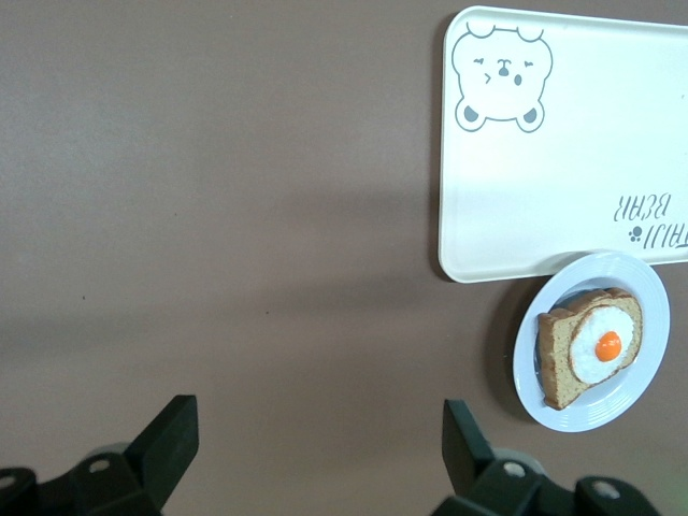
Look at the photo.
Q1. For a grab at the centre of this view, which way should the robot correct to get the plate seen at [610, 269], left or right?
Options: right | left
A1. right

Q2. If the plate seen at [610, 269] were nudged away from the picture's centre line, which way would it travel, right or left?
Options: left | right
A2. right

